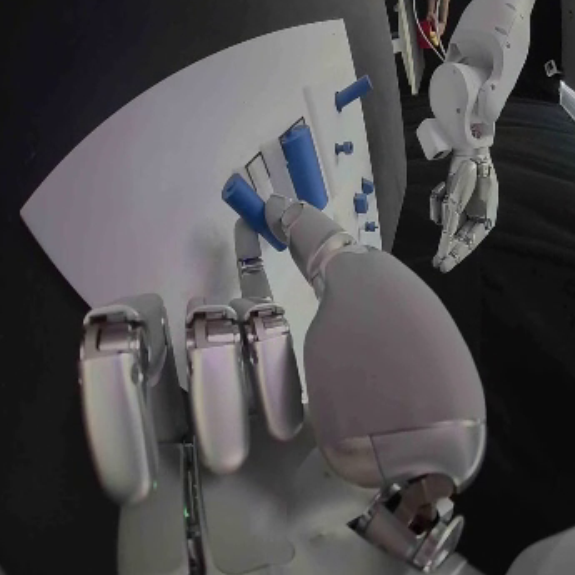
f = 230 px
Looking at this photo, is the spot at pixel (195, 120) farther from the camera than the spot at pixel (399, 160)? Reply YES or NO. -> NO
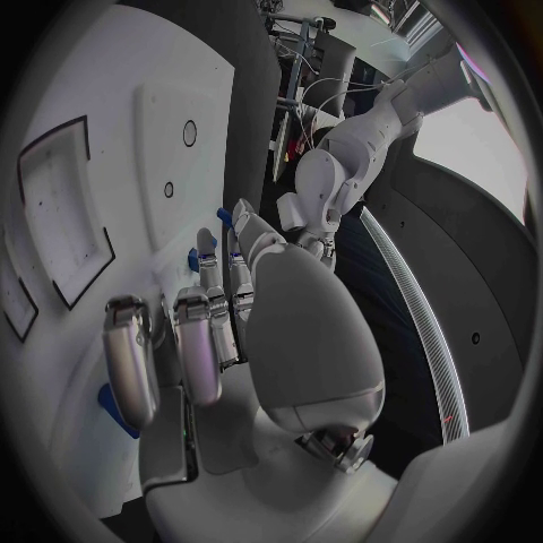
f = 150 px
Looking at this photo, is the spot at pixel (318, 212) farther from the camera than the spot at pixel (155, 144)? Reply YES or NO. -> YES
